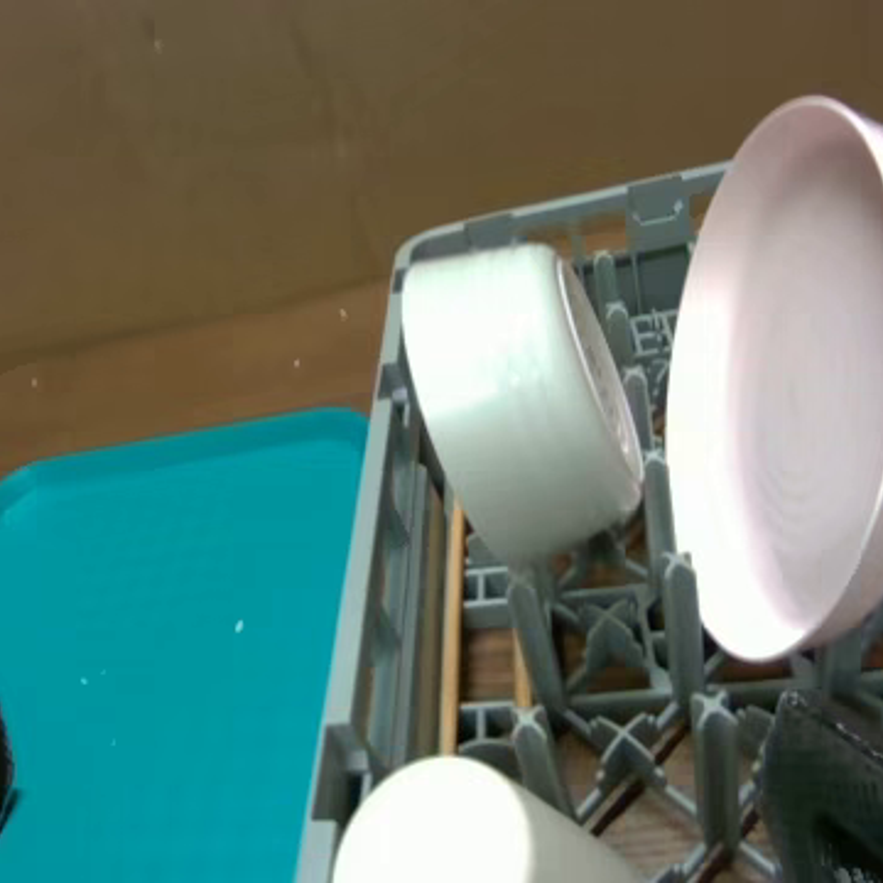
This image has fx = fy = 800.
[request] What left-right shift would put the TCP in line with the round pale pink plate seen at (818, 344)?
[reply] Right 5.9 inches.
[request] how far till the fingertips are even with the round pale pink plate seen at (818, 344)
[reply] 7.6 inches.
